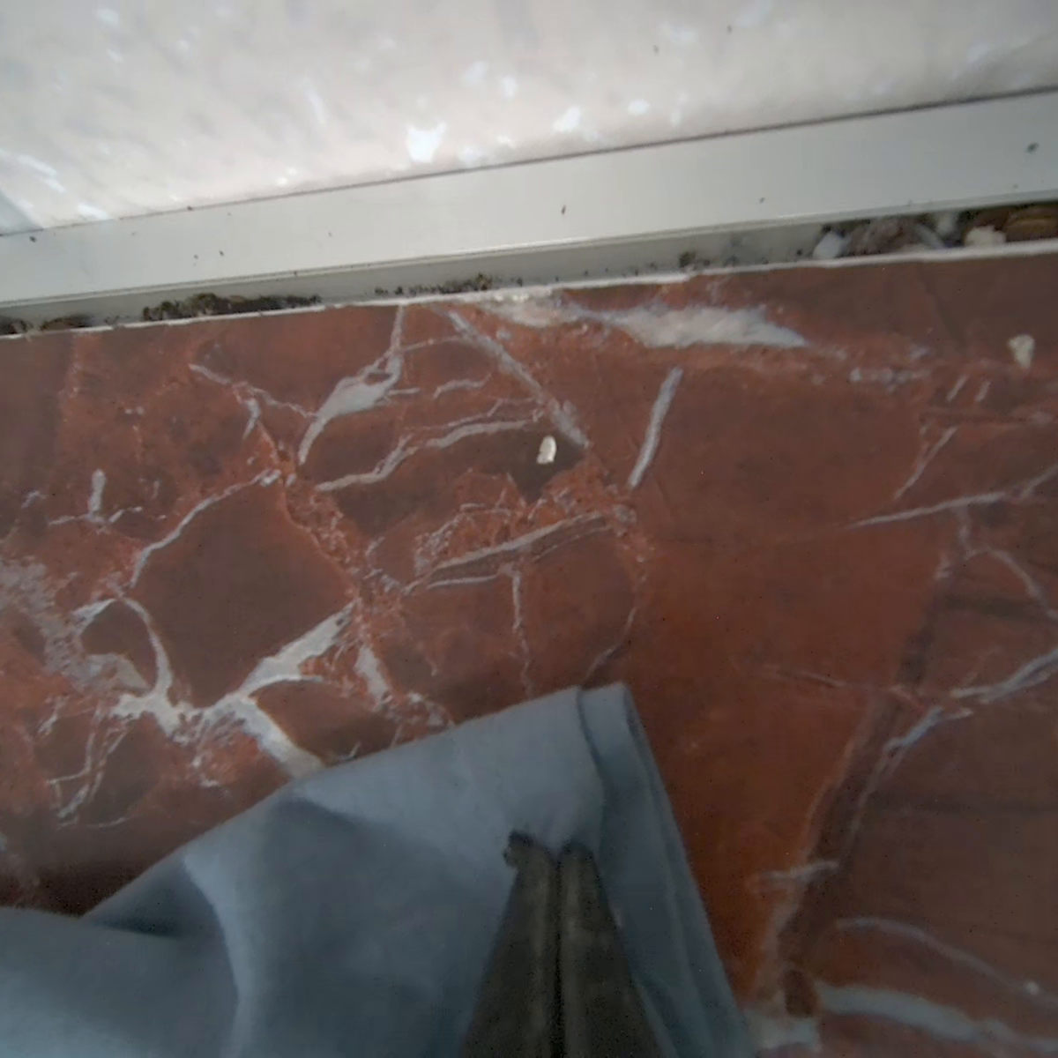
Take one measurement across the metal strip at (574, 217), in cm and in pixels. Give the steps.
Actual size ≈ 2.3 cm
Edges: (567, 158), (579, 255)
Size in the image = √((579 − 567)² + (255 − 158)²) = 98 px
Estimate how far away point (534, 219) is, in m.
0.14
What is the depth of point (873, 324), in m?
0.10
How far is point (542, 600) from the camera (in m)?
0.11
